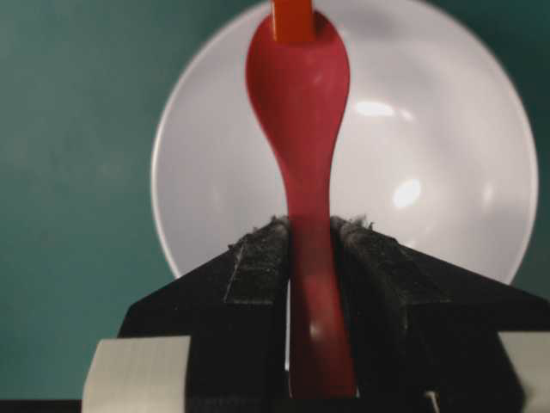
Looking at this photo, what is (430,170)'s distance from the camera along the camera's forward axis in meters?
0.256

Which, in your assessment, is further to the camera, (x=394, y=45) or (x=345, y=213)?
(x=345, y=213)

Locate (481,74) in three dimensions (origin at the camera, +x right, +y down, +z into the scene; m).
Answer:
(0.079, -0.053, 0.210)

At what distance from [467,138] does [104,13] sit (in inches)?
7.98

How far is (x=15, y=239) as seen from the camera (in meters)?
0.334

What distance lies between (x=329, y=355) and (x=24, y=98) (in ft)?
0.863

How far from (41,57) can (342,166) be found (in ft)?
0.599

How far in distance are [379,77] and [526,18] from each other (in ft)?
0.252

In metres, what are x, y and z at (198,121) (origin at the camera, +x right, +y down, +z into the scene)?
(-0.032, -0.041, 0.247)

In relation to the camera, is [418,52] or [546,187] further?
[546,187]

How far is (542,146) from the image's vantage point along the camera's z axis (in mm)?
263

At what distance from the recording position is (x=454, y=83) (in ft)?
0.740

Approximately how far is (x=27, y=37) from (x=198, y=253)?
17.2 centimetres

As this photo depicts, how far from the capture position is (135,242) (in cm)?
31.7

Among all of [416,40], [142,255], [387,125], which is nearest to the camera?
[416,40]

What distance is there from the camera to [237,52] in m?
0.236

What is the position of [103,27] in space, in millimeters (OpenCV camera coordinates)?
(-92, -103, 305)

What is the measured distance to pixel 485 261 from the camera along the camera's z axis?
22.3cm

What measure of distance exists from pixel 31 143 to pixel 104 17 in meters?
0.084

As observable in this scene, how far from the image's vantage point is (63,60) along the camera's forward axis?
313 mm

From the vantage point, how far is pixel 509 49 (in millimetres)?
262

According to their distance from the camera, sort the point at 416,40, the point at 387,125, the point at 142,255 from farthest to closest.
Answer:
1. the point at 142,255
2. the point at 387,125
3. the point at 416,40

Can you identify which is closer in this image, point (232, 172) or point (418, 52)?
point (418, 52)
